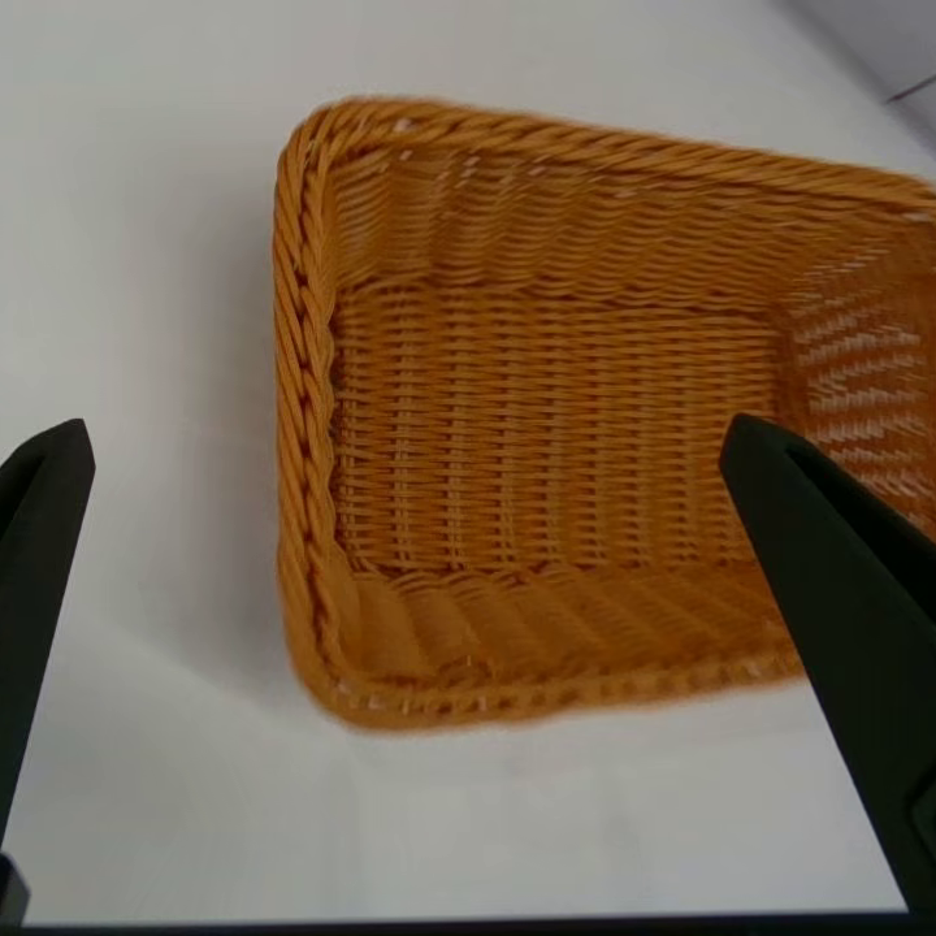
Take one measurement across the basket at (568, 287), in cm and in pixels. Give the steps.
Actual size ≈ 21.2 cm
Opposite edges: (628, 131), (637, 700)
Size in the image = √((637 - 628)² + (700 - 131)²) = 569 px
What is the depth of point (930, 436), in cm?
36.8
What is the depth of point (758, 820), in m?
0.416
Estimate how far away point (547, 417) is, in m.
0.386
